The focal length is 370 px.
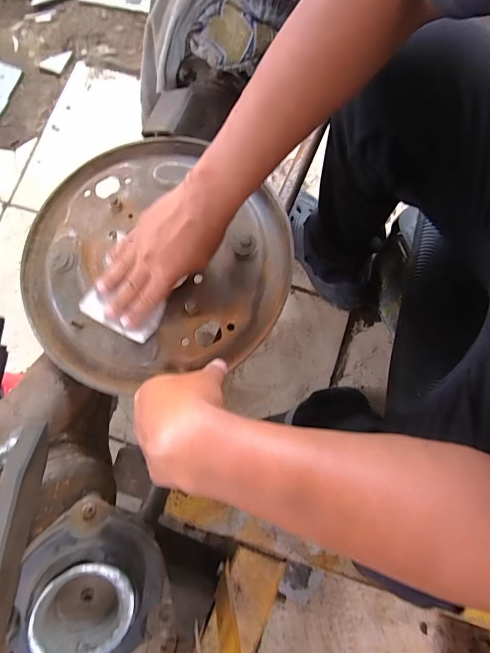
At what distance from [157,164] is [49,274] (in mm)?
182

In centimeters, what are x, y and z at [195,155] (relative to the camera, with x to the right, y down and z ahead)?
(-6.1, -20.9, 45.4)

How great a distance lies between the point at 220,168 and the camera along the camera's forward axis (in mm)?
315

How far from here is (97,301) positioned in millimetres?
403

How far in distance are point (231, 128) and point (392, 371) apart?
391 mm

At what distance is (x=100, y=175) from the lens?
441mm

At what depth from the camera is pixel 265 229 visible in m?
0.418

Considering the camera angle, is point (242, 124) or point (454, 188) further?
point (454, 188)

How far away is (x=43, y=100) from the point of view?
0.877 meters

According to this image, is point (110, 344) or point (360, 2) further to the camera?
point (110, 344)

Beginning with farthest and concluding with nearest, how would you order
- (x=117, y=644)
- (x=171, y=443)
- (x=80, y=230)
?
1. (x=80, y=230)
2. (x=117, y=644)
3. (x=171, y=443)

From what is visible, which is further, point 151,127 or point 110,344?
point 151,127

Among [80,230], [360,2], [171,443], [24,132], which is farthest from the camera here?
[24,132]

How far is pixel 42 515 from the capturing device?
14.01 inches

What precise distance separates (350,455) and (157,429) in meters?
0.120

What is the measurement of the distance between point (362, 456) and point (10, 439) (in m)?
0.332

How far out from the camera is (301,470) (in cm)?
21.2

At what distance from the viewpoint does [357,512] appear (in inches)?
7.90

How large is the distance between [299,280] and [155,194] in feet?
1.324

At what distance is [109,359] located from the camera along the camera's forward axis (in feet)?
1.302

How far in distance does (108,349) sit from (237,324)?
0.139m

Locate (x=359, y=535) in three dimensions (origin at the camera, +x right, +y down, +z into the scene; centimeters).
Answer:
(6.2, 11.4, 20.2)

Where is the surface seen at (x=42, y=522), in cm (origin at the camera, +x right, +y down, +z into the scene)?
(-19.4, 18.8, 35.5)
